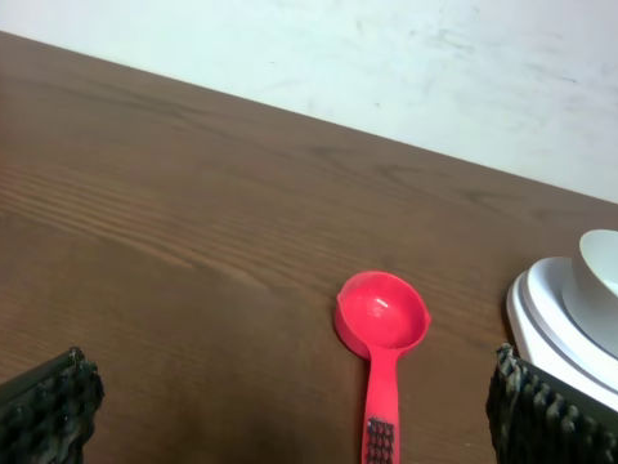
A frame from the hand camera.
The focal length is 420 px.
Please find the distance between the scoop at (x=383, y=316) and the gripper's fingertips. Give it in m. -> ~0.225 meters
